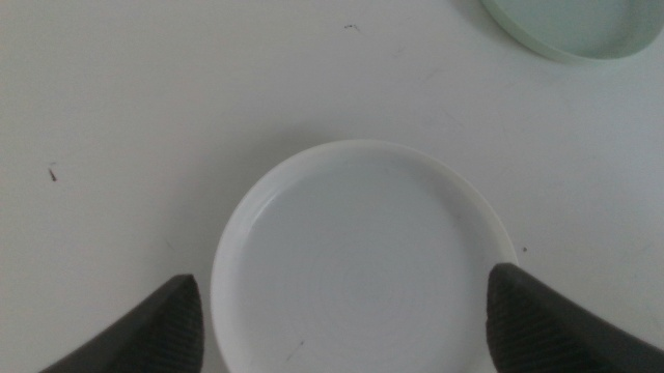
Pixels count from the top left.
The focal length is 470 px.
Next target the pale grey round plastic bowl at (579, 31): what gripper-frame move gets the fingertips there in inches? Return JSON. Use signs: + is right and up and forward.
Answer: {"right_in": 8.3, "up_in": 1.7, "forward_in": 12.9}
